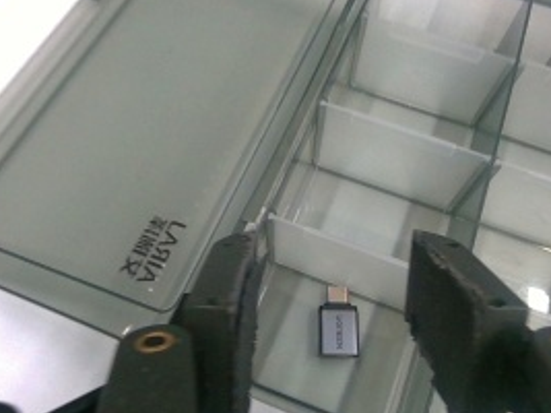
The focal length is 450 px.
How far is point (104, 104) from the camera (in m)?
0.208
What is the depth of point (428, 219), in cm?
19.0
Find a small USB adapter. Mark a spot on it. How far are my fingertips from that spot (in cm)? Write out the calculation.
Where the fingertips would meet: at (333, 269), depth ≈ 11.4 cm
Small USB adapter: at (337, 325), depth ≈ 16.6 cm
Forward = object depth − fingertip depth = 16.6 − 11.4 = 5.2 cm
Right of the fingertips ≈ 0.6 cm
Down from the fingertips ≈ 2.4 cm
Total distance = √(forward² + right² + down²) = √(5.2² + 0.6² + 2.4²) = 5.8 cm
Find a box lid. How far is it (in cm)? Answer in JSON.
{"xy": [120, 147], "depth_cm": 19.9}
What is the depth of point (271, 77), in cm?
21.5
